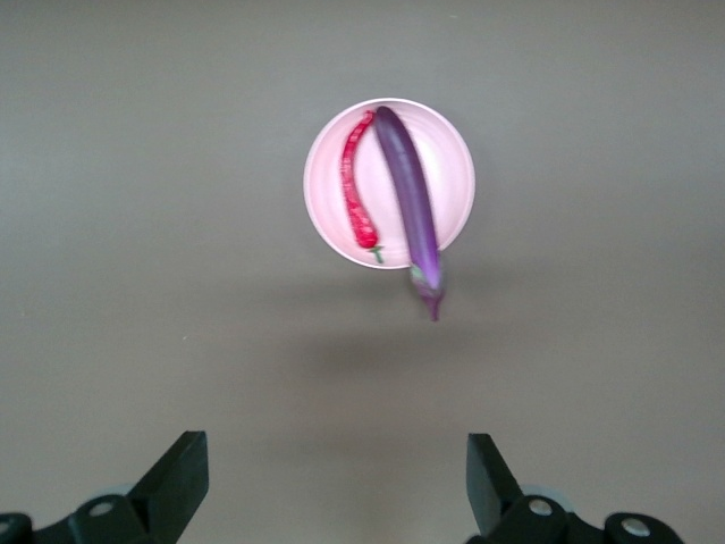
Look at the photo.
Check which of point (x=410, y=48) and point (x=145, y=329) is farther from the camera.
=> Point (x=145, y=329)
Can you tell how far point (x=428, y=93) is from the camera?
=> 52.0 cm
If I'm looking through this camera, how far away is point (x=309, y=187)?
=> 52.1 cm
Please compute the straight-line distance between point (x=428, y=93) and point (x=651, y=415).
=> 50.7 cm
Can you tell how far point (x=87, y=232) is from the camera?
=> 57.0 cm
How much is the distance from point (x=87, y=232) to point (x=72, y=248)?
=> 3.2 cm
Looking at this photo, what's the depth of point (x=651, y=415)?
=> 57.4 cm
